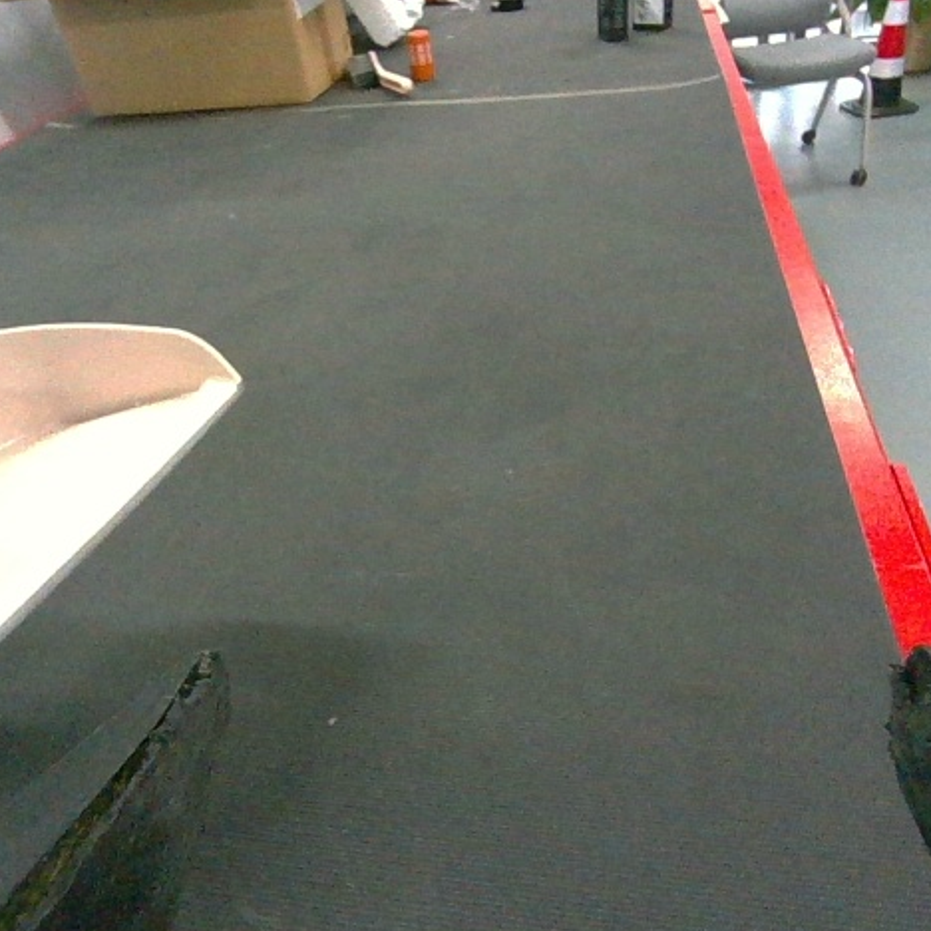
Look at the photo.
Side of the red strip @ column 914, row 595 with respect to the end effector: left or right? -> right
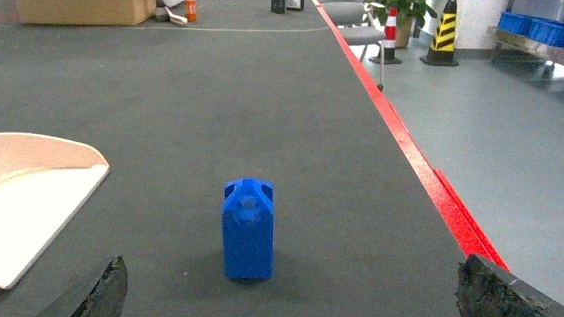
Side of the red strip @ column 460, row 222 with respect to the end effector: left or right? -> right
